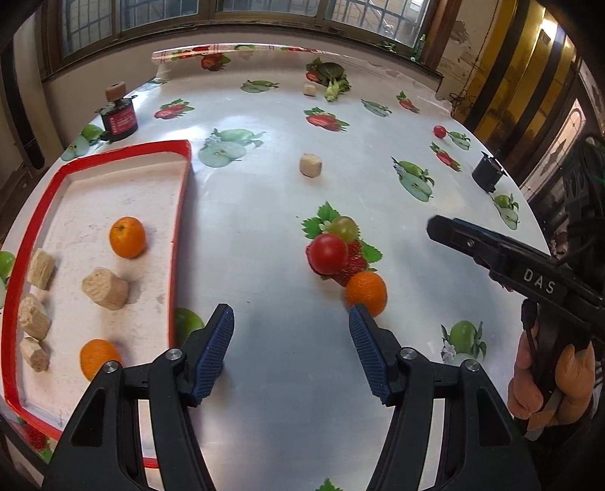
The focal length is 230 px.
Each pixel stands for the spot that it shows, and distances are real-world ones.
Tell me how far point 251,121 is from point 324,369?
33.5 cm

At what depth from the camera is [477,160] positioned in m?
0.409

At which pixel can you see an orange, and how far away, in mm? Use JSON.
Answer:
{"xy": [366, 294], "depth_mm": 155}

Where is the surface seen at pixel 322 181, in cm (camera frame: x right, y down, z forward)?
(3.6, -7.5, 25.7)

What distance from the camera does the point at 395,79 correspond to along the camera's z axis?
48.0 centimetres

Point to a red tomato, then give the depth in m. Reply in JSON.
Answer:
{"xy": [328, 253], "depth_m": 0.178}

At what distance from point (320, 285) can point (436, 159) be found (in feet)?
1.197

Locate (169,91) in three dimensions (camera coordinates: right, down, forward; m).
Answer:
(-0.263, -0.339, 0.370)

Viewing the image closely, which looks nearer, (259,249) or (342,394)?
(342,394)

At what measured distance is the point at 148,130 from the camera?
11.11 inches

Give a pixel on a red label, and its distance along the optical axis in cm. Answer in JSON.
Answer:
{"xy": [119, 121], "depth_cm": 23.9}

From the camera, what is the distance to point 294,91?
1.364 feet

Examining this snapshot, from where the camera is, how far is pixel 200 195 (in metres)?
0.222

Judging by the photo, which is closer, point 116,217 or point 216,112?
point 116,217

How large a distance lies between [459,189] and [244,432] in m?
0.445

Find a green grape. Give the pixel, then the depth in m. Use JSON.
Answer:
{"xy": [344, 228], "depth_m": 0.198}

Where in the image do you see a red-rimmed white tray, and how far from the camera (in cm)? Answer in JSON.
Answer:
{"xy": [151, 201], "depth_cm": 20.6}

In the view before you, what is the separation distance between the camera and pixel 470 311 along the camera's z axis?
0.637 ft

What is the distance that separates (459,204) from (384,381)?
0.347 meters

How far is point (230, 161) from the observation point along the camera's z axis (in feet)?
0.837

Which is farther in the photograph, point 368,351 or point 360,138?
point 360,138

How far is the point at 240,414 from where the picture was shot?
12.6 cm

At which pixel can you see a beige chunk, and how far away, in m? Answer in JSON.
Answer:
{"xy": [310, 165], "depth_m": 0.246}
